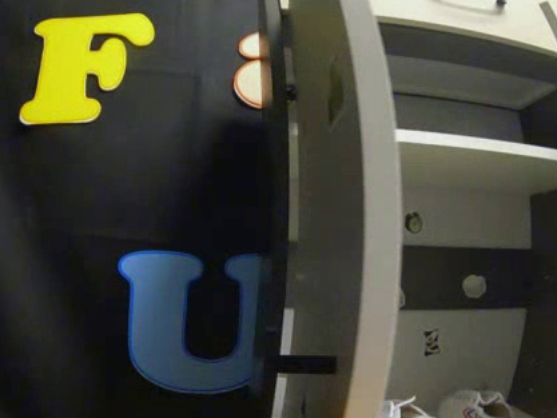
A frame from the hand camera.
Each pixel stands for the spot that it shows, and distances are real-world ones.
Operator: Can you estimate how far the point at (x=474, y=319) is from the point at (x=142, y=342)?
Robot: about 64.6 cm
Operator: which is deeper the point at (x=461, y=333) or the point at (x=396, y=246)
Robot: the point at (x=461, y=333)
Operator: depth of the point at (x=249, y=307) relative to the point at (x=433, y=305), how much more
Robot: about 13.8 cm
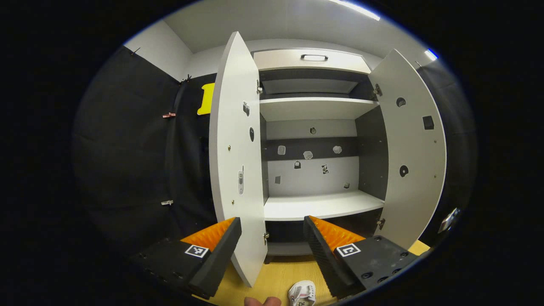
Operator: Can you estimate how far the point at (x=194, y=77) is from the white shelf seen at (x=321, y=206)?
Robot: about 148.1 cm
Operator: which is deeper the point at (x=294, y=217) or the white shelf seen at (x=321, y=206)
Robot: the white shelf seen at (x=321, y=206)
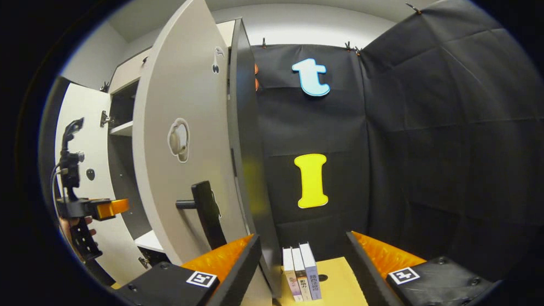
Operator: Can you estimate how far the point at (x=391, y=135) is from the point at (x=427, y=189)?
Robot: about 36.3 cm
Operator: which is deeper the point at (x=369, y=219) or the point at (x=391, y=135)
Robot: the point at (x=369, y=219)
